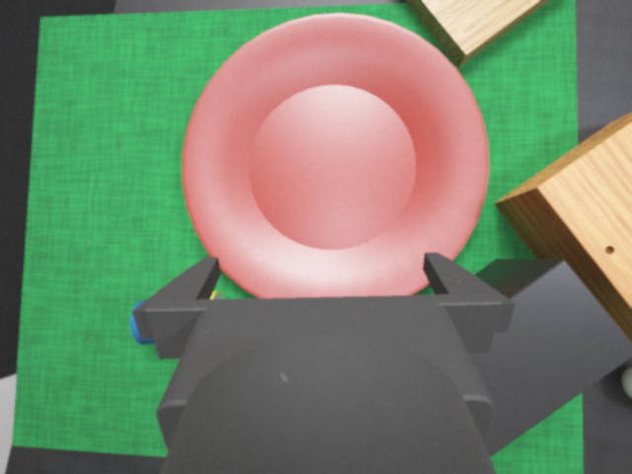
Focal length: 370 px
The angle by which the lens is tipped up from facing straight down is 6°.
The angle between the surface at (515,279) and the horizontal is 90°.
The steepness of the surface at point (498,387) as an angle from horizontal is 0°.
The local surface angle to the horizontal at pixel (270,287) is 18°.
